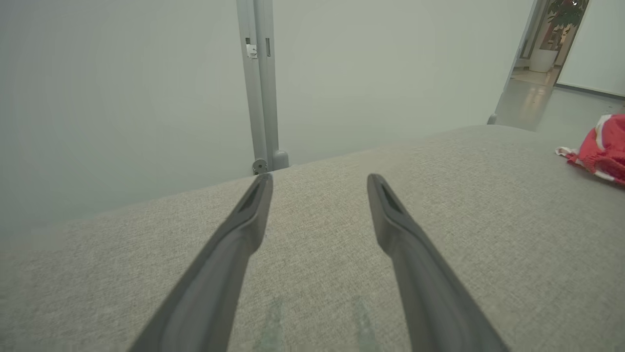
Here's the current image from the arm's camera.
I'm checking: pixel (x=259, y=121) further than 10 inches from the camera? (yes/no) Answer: yes
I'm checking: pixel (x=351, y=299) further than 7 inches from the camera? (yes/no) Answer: no
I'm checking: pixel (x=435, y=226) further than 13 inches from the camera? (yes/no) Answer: no
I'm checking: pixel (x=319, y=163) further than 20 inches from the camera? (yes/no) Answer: no
